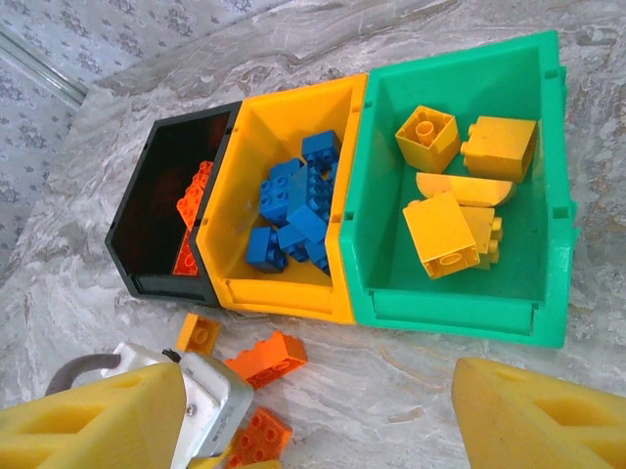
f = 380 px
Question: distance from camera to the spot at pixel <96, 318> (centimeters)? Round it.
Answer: 44 centimeters

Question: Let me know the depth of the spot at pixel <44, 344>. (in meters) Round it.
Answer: 0.47 meters

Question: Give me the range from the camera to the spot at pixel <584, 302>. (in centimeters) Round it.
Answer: 23 centimeters

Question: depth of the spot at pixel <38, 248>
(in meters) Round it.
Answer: 0.57 meters

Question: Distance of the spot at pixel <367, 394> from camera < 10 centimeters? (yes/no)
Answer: No

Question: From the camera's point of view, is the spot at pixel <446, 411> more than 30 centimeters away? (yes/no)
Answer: No

